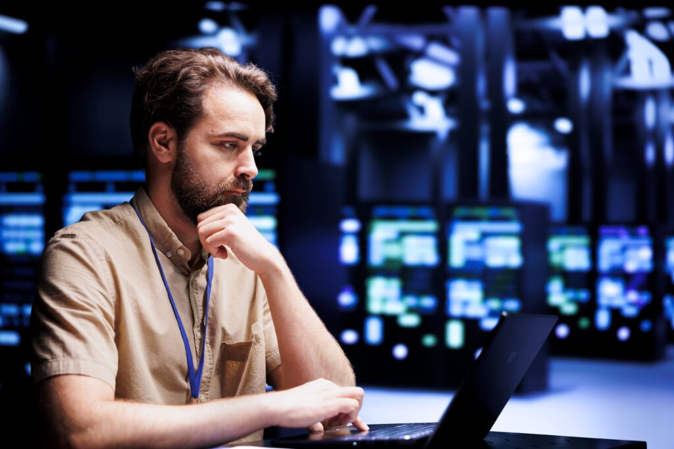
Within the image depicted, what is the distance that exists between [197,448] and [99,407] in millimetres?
200

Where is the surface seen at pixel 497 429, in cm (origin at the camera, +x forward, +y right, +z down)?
(568, 110, 140)

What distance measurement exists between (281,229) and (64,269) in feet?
11.0

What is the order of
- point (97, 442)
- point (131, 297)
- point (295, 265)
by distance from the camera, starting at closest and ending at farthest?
point (97, 442) < point (131, 297) < point (295, 265)

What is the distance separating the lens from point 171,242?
6.48ft

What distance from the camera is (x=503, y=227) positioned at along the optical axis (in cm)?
750

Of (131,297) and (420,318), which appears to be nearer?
(131,297)

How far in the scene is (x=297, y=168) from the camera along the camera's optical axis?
5.24 m

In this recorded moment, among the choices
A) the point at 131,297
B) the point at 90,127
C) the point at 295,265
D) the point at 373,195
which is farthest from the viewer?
the point at 373,195

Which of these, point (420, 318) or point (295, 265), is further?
point (420, 318)

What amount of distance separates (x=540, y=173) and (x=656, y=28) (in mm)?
12061

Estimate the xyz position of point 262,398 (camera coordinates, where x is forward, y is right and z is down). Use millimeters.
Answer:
(1643, -146, 344)

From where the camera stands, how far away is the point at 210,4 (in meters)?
6.62

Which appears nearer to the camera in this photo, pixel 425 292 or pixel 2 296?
pixel 2 296

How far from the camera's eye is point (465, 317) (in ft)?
25.0

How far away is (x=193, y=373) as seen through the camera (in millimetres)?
1889

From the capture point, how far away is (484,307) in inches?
297

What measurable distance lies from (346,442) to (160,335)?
563 mm

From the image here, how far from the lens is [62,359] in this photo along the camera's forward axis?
5.32ft

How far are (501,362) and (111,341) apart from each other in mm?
790

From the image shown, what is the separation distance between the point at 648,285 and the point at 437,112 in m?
11.5

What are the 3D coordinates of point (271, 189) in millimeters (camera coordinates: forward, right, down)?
(5152, -405, -216)

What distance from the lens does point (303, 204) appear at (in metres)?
5.31
